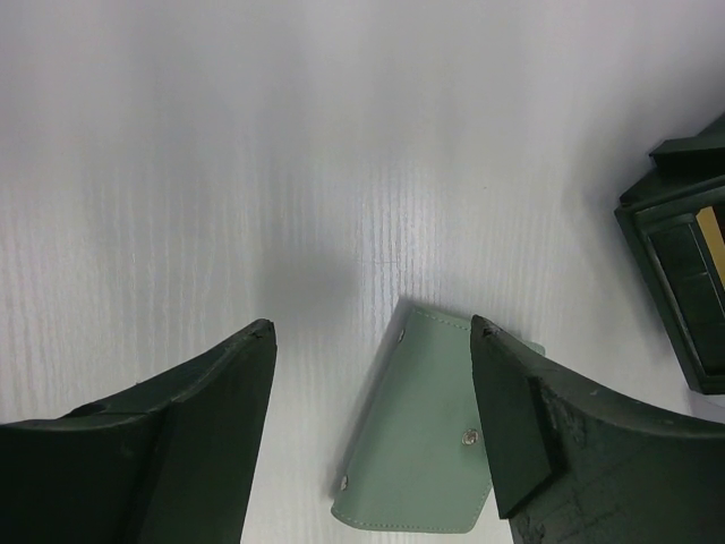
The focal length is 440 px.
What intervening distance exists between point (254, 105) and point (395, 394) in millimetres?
134

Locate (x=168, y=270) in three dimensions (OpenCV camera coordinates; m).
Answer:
(-0.077, -0.001, 0.170)

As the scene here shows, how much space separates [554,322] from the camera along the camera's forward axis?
233mm

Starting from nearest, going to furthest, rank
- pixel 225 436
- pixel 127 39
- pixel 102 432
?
pixel 102 432 < pixel 225 436 < pixel 127 39

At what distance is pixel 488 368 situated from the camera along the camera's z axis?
0.12m

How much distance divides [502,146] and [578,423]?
0.534ft

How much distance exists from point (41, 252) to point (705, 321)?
29.1 cm

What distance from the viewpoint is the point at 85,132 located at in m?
0.15

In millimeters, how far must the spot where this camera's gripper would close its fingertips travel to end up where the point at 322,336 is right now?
50

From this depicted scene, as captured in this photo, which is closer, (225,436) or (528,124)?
(225,436)

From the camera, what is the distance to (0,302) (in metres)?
0.15

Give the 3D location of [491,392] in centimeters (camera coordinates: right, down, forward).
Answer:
(3.4, 3.3, 12.1)

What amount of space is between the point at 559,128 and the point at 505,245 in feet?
0.21

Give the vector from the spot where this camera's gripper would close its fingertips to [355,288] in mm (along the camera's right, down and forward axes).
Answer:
(-7, -12, 46)

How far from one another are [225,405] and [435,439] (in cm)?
13.3

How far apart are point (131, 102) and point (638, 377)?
0.959 ft

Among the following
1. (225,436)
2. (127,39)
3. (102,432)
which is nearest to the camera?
(102,432)

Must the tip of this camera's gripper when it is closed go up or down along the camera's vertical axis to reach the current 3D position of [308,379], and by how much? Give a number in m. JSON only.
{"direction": "down", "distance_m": 0.028}

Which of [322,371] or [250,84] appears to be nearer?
[250,84]

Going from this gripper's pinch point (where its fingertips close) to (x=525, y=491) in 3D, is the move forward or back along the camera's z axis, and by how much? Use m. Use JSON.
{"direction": "back", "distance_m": 0.055}

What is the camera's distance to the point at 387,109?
0.19 meters

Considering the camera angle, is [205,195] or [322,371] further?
[322,371]

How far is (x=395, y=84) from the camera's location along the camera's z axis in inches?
7.33

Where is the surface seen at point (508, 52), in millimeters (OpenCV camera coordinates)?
(64, -100, 200)

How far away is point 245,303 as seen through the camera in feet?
0.60

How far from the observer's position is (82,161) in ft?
0.51

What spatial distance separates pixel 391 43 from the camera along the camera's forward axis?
183 mm
